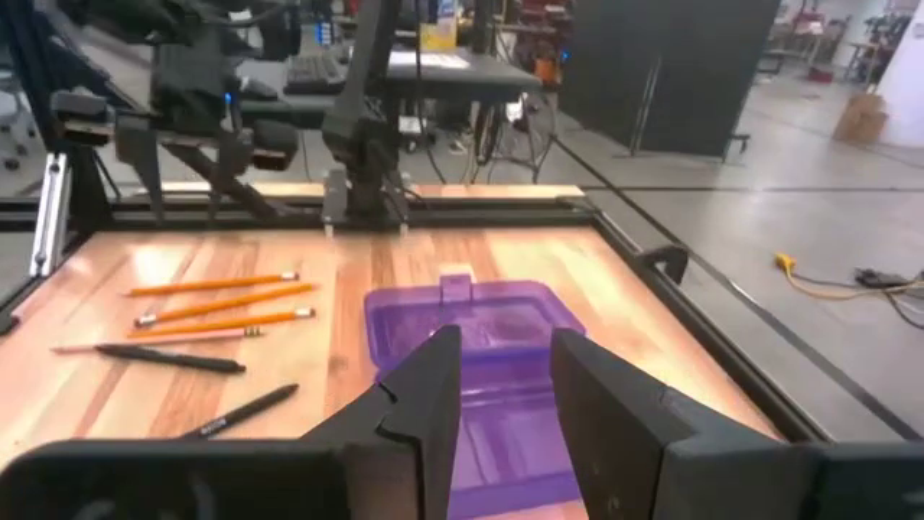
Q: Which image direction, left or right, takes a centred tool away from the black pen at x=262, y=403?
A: right
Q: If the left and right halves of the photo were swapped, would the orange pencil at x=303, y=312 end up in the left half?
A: no
